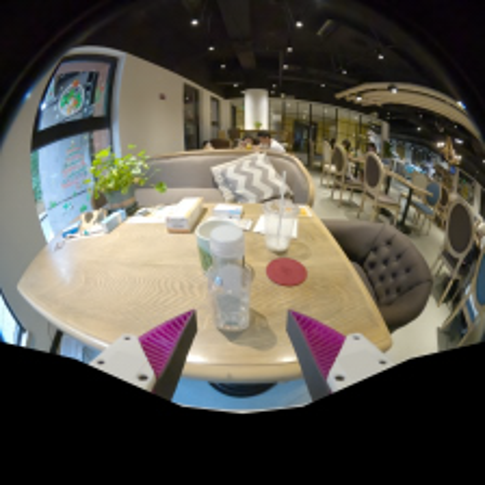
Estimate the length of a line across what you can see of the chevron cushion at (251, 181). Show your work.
Physical span ≈ 42.2 cm
Endpoints: (223, 191), (276, 173)
Span in the image = √((276 − 223)² + (191 − 173)²) = 56 px
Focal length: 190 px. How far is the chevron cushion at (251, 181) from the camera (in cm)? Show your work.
Distance from the camera = focal length × physical span ÷ span in the image = 190 × 42.2 ÷ 56 = 143.2 cm
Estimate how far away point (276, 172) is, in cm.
137.0
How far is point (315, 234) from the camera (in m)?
0.537
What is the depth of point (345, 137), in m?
5.144
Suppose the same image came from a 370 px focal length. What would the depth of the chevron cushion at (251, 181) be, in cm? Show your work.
Distance from the camera = focal length × physical span ÷ span in the image = 370 × 42.2 ÷ 56 = 278.8 cm
